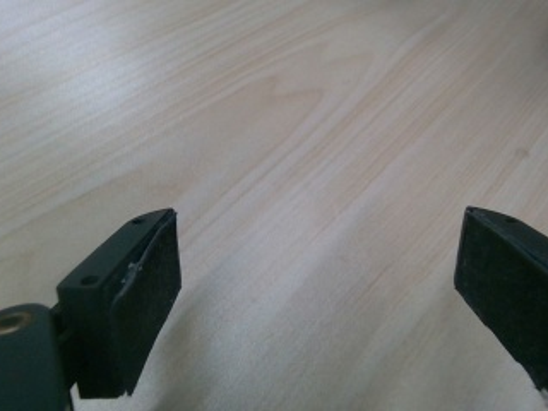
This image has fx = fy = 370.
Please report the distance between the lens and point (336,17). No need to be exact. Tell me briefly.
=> Depth: 8 in.
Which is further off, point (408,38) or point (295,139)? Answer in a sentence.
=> My answer is point (408,38).
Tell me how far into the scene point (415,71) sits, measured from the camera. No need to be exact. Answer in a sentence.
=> I'd say 7 in.
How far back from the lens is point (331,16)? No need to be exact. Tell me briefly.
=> 8 in, roughly.
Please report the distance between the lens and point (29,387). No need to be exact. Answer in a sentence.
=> The camera is 2 in from point (29,387).
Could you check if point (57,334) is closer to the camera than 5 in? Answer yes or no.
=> Yes
